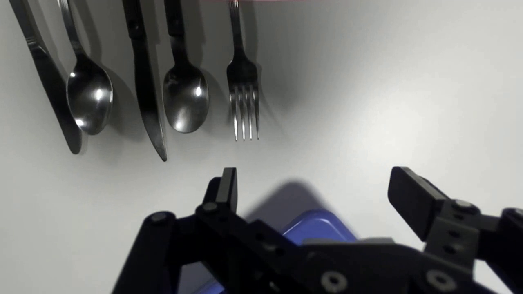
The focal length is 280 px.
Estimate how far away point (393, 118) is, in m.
0.251
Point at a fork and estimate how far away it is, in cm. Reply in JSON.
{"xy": [242, 76], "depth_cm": 24.0}
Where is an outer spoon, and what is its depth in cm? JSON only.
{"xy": [90, 96], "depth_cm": 23.3}
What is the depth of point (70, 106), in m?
0.236
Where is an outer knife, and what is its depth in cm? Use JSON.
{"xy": [52, 94], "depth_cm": 24.7}
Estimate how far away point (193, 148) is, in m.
0.263
